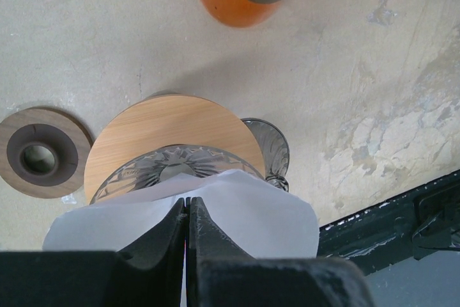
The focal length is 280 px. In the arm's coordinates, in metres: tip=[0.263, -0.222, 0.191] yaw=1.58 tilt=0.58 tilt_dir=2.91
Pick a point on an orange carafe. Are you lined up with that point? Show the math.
Orange carafe: pixel (240, 13)
Going straight down, the gripper lands at: (175, 136)
Offset right in the picture ~ 0.067 m
Offset up in the picture ~ 0.128 m
Picture right, in the arm's axes = (cos(yaw), sin(yaw)) = (cos(1.58), sin(1.58)) = (-0.009, 1.000)
Picture up, in the arm's axes = (-sin(yaw), cos(yaw)) = (-1.000, -0.009)
Move = offset right * picture right + offset up * picture up = 0.067 * (-0.009, 1.000) + 0.128 * (-1.000, -0.009) = (-0.129, 0.066) m
New position = tip + move = (0.263, -0.222) + (-0.129, 0.066) = (0.134, -0.156) m
Distance to move = sqrt((-0.129)**2 + 0.066**2) = 0.145 m
Lined up (within 0.02 m)? 0.145 >= 0.02, so no
